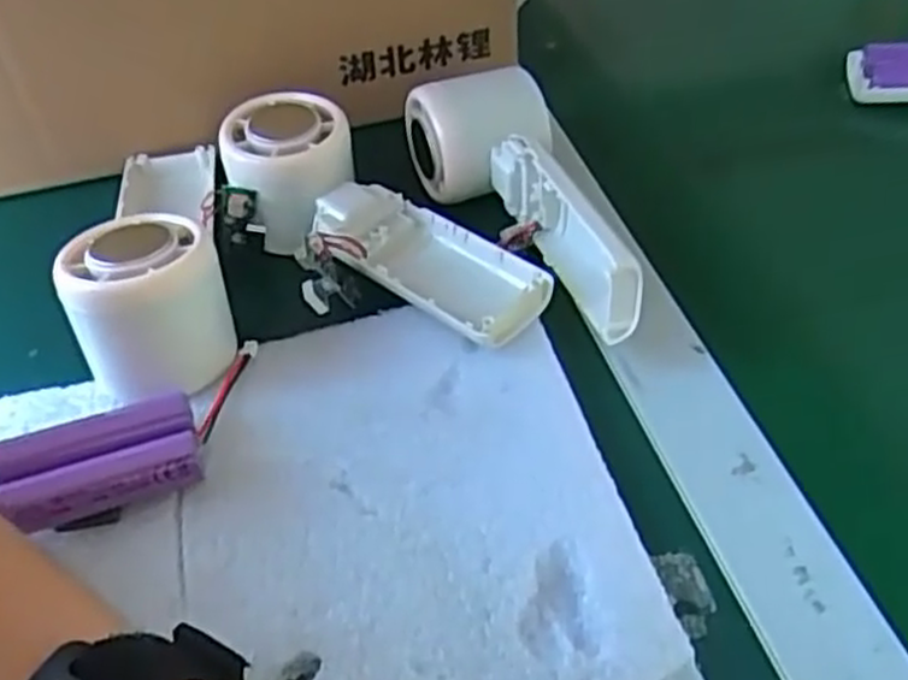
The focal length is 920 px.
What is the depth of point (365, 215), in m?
0.36
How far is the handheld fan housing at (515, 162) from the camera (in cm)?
39.8
